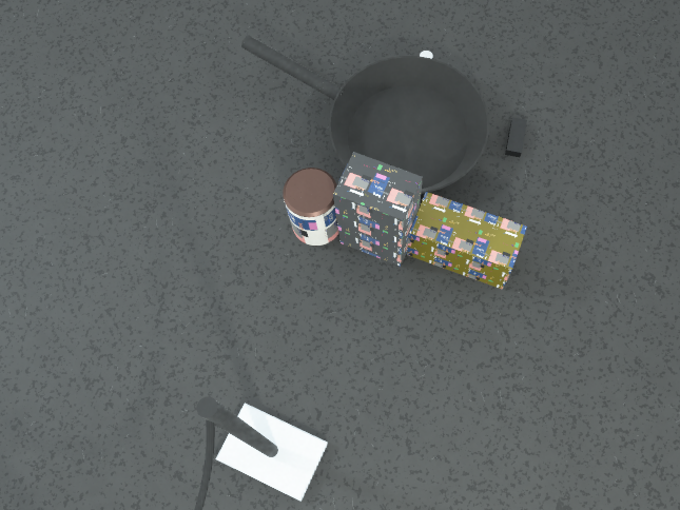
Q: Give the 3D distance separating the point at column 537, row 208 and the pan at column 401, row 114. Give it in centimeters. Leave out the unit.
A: 25.7
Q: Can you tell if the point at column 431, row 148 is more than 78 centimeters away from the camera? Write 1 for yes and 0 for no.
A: 1
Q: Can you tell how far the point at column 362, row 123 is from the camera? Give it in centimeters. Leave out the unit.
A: 109.3
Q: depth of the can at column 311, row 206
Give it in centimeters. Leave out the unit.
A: 92.9
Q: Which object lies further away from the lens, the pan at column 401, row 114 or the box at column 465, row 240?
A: pan
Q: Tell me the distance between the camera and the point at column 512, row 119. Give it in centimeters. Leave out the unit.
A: 106.8
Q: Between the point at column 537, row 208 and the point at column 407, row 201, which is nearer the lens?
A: point at column 407, row 201
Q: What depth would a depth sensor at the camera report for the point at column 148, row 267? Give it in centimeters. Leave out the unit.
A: 103.1
